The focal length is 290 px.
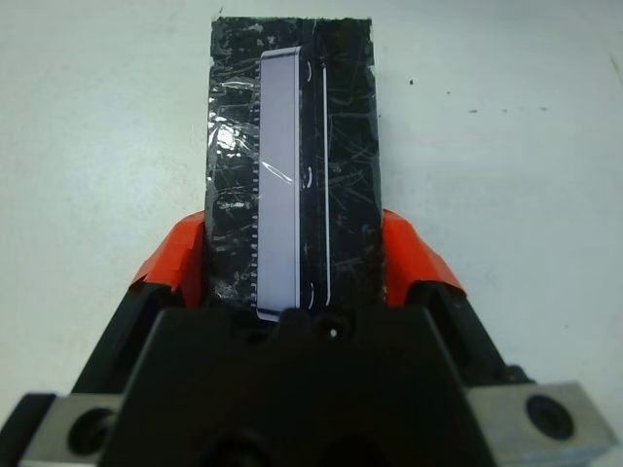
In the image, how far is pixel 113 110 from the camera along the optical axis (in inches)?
4.80

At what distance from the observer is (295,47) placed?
0.11 meters

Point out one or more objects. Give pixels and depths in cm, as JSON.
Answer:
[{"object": "lid", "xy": [293, 165], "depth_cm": 10.2}]

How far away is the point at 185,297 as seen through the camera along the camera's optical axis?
85mm

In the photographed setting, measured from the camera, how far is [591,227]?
12.2 cm

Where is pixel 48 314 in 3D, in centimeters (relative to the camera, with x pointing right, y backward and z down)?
(-8.8, -10.4, 2.6)

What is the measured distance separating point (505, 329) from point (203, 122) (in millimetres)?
146

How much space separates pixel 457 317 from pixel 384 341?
0.095ft

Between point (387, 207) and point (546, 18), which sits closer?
point (387, 207)

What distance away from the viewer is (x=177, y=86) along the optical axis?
12.6cm

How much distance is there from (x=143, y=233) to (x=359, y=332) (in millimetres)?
93

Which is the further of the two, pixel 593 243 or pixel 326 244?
pixel 593 243

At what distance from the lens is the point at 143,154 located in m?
0.12

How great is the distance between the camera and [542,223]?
121 millimetres

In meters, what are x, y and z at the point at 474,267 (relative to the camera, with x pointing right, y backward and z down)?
(0.072, -0.116, 0.009)

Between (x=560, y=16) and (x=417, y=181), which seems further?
(x=560, y=16)

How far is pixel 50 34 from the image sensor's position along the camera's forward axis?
0.421 feet

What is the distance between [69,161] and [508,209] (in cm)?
18.1
